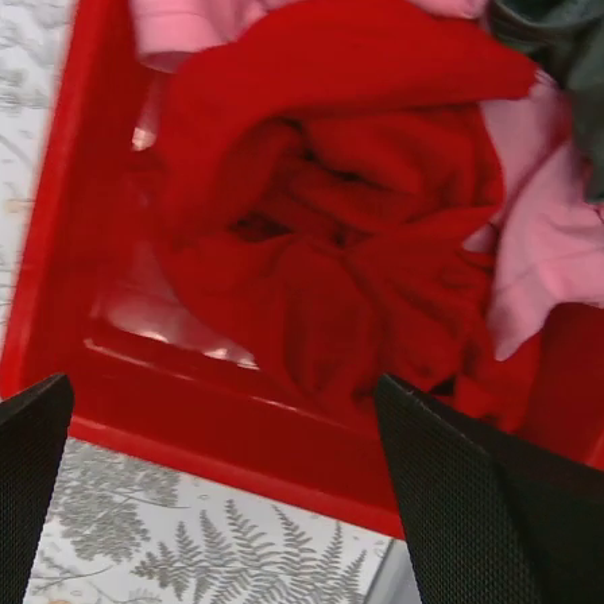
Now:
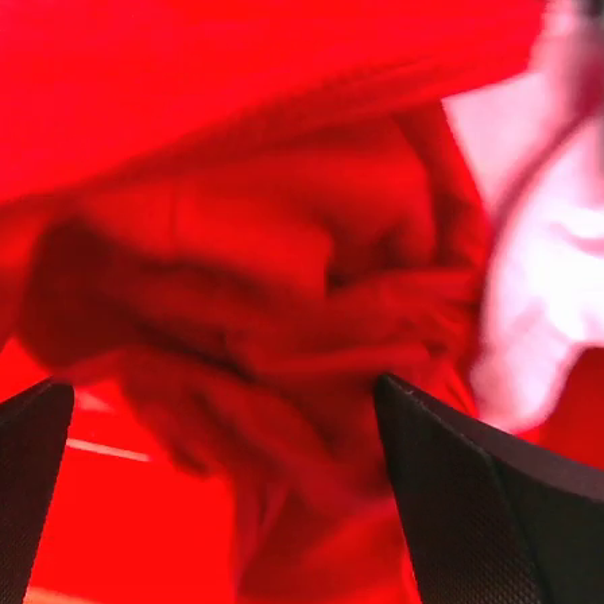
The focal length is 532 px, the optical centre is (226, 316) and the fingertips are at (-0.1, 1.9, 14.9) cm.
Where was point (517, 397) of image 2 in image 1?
[517, 326]
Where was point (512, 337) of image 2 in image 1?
[515, 287]
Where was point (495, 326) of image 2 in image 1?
[503, 278]
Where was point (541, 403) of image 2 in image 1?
[532, 334]
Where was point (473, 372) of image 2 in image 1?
[489, 308]
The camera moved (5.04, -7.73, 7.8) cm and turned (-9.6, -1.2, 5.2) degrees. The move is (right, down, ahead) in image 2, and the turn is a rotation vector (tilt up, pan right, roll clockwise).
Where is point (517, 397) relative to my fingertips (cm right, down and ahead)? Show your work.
Match in image 1: (517, 326)
Lens distortion: small
Corrected for the turn = (517, 326) rotated by (9.6, 1.2, -5.2) degrees = (532, 208)
Disparity in y = 208 - 397 = -189 px
Pixels from centre = 208 - 316 = -108 px
Depth = (focal length × move down - pixels from centre × move ahead) / disparity = (532 × (-7.73) - (-108) × 7.8) / (-189) = (-4112.36 - (-842.4)) / (-189) = -3269.96 / (-189) = 17.3 cm
Right of the camera = (x - centre x) × depth / focal length = (517 - 226) × 17.3 / 532 = 9.5 cm
Down from the camera = (y - centre y) × depth / focal length = (397 - 316) × 17.3 / 532 = 2.6 cm
From the fingertips = (right, down, depth) - fingertips = (9.5, 2.6, 17.3) - (-0.1, 1.9, 14.9) = (9.6, 0.7, 2.4) cm
Between the fingers? no
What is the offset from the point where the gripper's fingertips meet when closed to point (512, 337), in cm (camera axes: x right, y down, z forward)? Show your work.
Match in image 1: (515, 287)
Lens distortion: small
Corrected for the turn = (515, 287) rotated by (9.6, 1.2, -5.2) degrees = (530, 167)
Disparity in y = 167 - 337 = -170 px
Pixels from centre = 167 - 316 = -149 px
Depth = (focal length × move down - pixels from centre × move ahead) / disparity = (532 × (-7.73) - (-149) × 7.8) / (-170) = (-4112.36 - (-1162.2)) / (-170) = -2950.16 / (-170) = 17.4 cm
Right of the camera = (x - centre x) × depth / focal length = (512 - 226) × 17.4 / 532 = 9.4 cm
Down from the camera = (y - centre y) × depth / focal length = (337 - 316) × 17.4 / 532 = 0.7 cm
From the fingertips = (right, down, depth) - fingertips = (9.4, 0.7, 17.4) - (-0.1, 1.9, 14.9) = (9.5, -1.2, 2.5) cm
Between the fingers? no
